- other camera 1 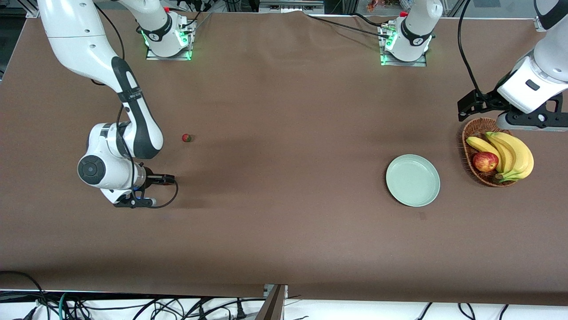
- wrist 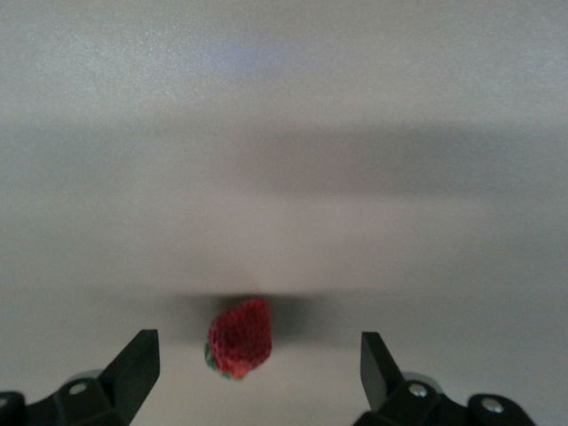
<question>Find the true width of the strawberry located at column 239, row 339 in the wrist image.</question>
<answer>3.1 cm</answer>
